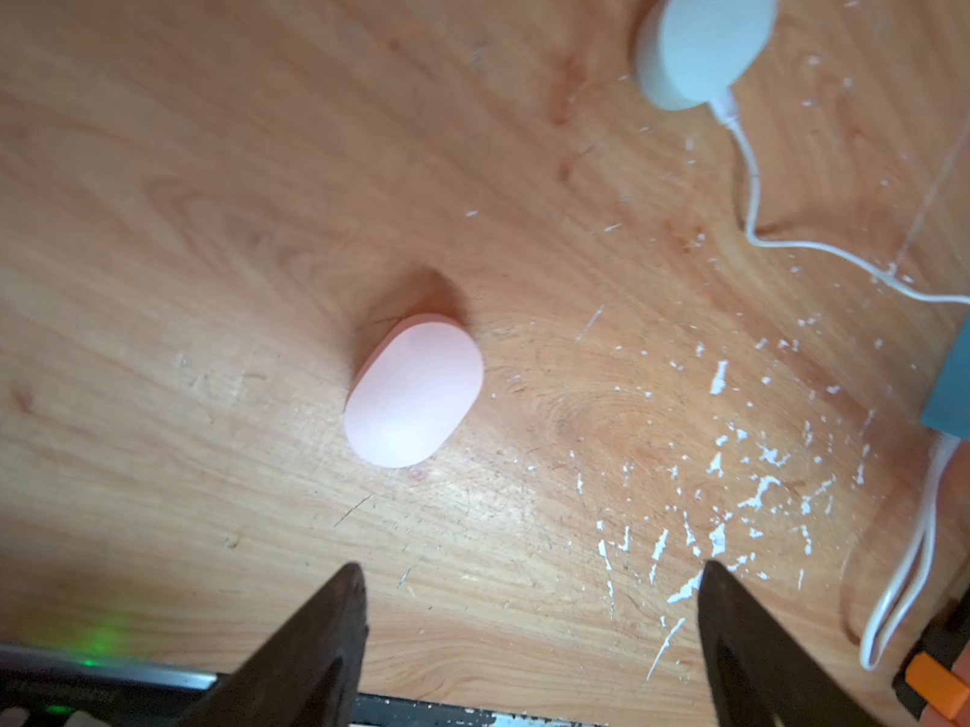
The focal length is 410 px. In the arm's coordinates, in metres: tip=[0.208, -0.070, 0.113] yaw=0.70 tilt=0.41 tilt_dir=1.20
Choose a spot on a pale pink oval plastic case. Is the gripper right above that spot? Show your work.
Pale pink oval plastic case: pixel (419, 382)
Spot straight below the gripper: (461, 433)
Offset right in the picture ~ -0.015 m
Offset up in the picture ~ 0.023 m
Picture right, in the arm's axes = (cos(yaw), sin(yaw)) = (cos(0.70), sin(0.70)) = (0.765, 0.644)
Picture up, in the arm's axes = (-sin(yaw), cos(yaw)) = (-0.644, 0.765)
Move = offset right * picture right + offset up * picture up = -0.015 * (0.765, 0.644) + 0.023 * (-0.644, 0.765) = (-0.026, 0.008) m
New position = tip + move = (0.208, -0.070) + (-0.026, 0.008) = (0.182, -0.062) m
Distance to move = sqrt((-0.026)**2 + 0.008**2) = 0.027 m
Lined up (within 0.02 m)? 0.027 >= 0.02, so no
